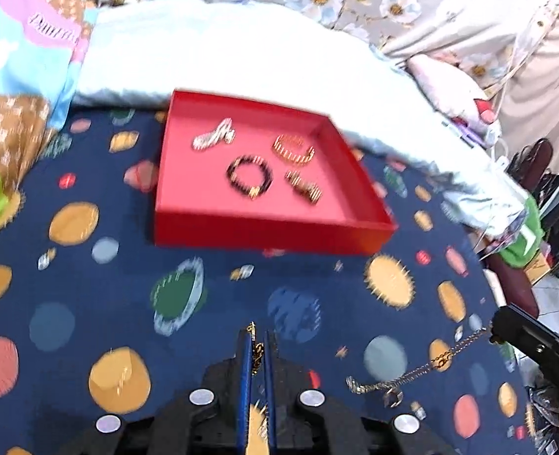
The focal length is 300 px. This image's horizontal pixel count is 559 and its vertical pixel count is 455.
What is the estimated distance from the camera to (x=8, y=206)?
22.5cm

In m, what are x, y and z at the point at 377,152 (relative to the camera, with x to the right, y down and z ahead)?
(0.178, -0.138, 0.524)

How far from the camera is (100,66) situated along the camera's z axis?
37.9 centimetres

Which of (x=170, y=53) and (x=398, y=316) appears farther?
(x=170, y=53)

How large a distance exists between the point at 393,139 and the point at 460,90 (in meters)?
0.707

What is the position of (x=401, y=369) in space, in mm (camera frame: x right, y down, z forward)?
(121, 133, 255)

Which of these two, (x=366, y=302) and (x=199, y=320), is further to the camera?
(x=366, y=302)

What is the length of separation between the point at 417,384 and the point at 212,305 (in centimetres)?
21.2

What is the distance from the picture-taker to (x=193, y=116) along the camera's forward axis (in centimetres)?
40.3

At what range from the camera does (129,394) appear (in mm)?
167

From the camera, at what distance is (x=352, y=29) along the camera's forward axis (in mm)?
1030

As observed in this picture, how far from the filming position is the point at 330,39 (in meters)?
0.974

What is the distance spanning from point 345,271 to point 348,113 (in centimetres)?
34.4

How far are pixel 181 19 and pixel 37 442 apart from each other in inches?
37.44

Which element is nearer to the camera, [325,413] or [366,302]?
[325,413]

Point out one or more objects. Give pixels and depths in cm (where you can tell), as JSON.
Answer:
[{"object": "light blue quilt", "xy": [257, 51], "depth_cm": 63.2}, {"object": "dark blue planet-print sheet", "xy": [84, 324], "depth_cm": 18.7}, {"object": "orange-gold bangle", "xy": [294, 149]}, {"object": "silver-gold chain", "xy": [415, 373]}, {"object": "gold chain", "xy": [257, 351]}, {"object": "dark bead bracelet", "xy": [250, 175]}]

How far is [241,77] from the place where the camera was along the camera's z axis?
1.588 feet

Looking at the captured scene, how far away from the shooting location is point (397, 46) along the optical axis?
3.450ft
